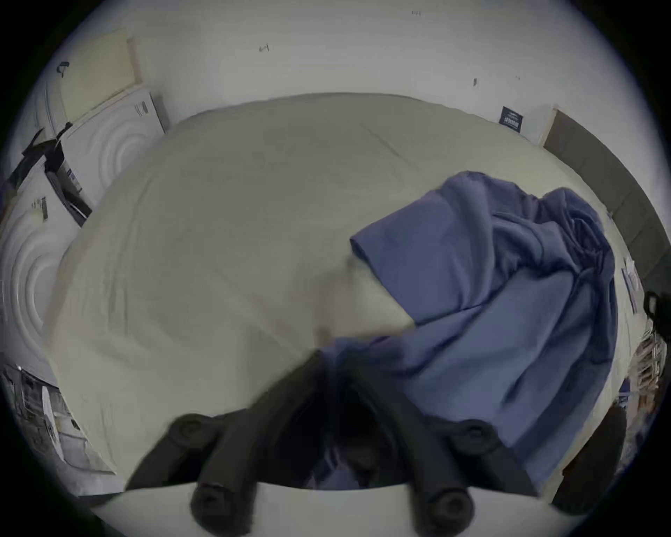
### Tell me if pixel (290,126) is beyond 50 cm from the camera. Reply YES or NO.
NO

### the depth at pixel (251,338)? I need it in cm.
11.9 cm, roughly.

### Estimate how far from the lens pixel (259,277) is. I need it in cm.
The depth is 14.2 cm.

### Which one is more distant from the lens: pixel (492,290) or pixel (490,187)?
My answer is pixel (490,187).

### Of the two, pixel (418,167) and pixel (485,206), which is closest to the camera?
Closer: pixel (485,206)

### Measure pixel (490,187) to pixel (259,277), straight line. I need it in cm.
~28.6 cm

